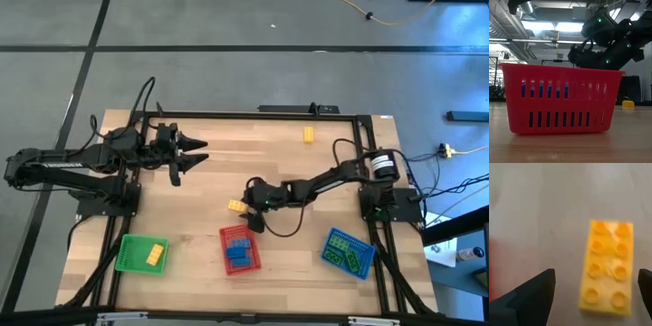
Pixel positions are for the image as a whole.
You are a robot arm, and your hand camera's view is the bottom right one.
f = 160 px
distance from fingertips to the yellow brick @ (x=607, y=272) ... 1.1 cm.
